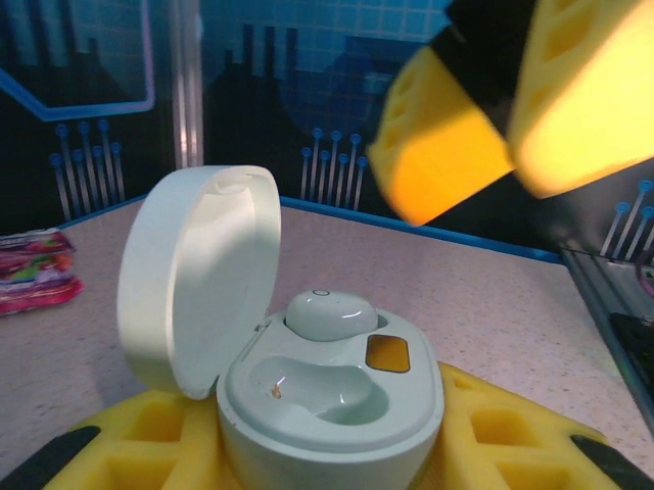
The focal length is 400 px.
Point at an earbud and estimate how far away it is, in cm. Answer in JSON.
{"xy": [319, 315], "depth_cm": 8.5}
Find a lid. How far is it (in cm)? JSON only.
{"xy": [198, 270], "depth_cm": 7.4}
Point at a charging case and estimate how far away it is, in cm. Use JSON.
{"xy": [337, 413], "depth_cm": 6.5}
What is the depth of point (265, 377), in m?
0.070
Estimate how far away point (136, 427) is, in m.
0.063
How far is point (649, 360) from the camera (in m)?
0.396
